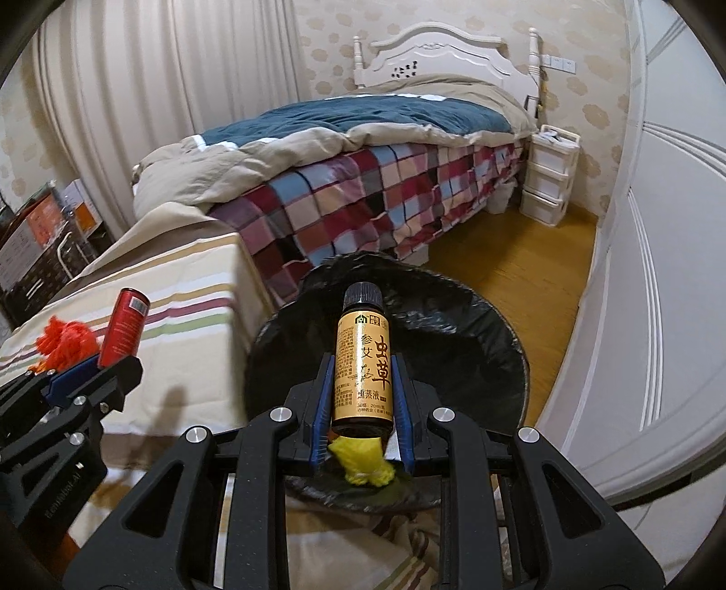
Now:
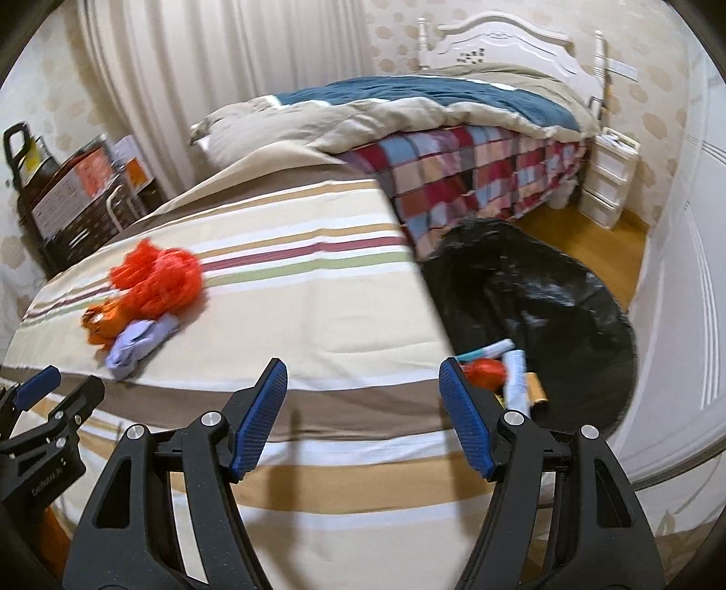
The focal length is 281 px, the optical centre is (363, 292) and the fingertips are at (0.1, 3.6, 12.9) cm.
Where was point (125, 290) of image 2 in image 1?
[46, 355]
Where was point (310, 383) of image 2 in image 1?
[141, 429]
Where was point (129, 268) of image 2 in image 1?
[47, 339]
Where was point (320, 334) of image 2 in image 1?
[151, 391]
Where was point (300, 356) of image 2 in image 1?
[138, 408]
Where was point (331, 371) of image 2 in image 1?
[151, 421]
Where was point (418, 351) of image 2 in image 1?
[206, 409]
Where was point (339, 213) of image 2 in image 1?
[194, 275]
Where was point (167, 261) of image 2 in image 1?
[67, 333]
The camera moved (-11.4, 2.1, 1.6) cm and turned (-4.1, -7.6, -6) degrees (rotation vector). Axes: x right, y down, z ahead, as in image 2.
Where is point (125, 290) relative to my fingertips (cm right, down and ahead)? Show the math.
Same point in image 1: (46, 355)
Lens distortion: too large to triangulate
Depth ≈ 15.7 cm
Right of the camera ≈ -18.4 cm
Down from the camera ≈ -0.2 cm
From the fingertips = (right, down, depth) - fingertips = (-18.4, -0.2, 15.7) - (0.1, 3.6, 12.9) = (-18.5, -3.8, 2.8) cm
Between the fingers? no
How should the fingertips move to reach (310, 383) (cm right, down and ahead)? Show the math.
Same point in image 1: (141, 429)
Lens distortion: too large to triangulate
Depth ≈ 13.9 cm
Right of the camera ≈ -2.8 cm
Down from the camera ≈ 4.7 cm
From the fingertips = (right, down, depth) - fingertips = (-2.8, 4.7, 13.9) - (0.1, 3.6, 12.9) = (-2.9, 1.1, 1.0) cm
Between the fingers? maybe
